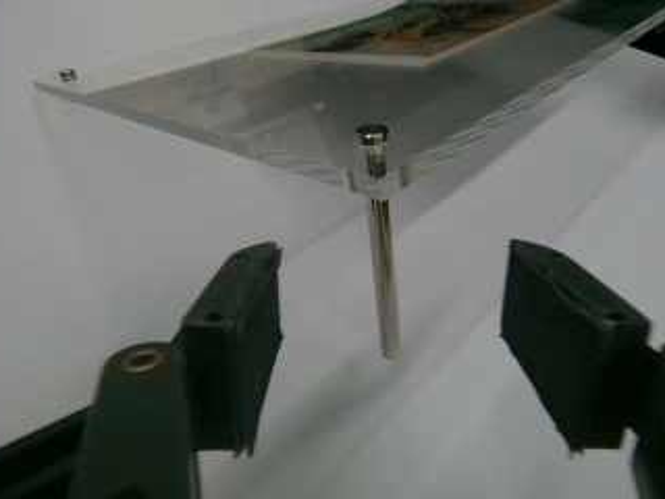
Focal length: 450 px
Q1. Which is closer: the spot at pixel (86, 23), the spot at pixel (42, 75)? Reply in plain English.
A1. Checking the spot at pixel (86, 23) against the spot at pixel (42, 75), the one with less depth is the spot at pixel (42, 75).

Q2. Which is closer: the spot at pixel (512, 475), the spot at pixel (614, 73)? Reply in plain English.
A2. Checking the spot at pixel (512, 475) against the spot at pixel (614, 73), the one with less depth is the spot at pixel (512, 475).

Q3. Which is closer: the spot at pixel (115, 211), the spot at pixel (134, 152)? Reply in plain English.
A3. Checking the spot at pixel (115, 211) against the spot at pixel (134, 152), the one with less depth is the spot at pixel (115, 211).

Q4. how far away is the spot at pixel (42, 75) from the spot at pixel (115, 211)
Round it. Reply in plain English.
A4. Measured point to point, the spot at pixel (115, 211) and the spot at pixel (42, 75) are 14 cm apart.

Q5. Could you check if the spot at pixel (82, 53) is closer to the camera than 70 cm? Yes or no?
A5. Yes

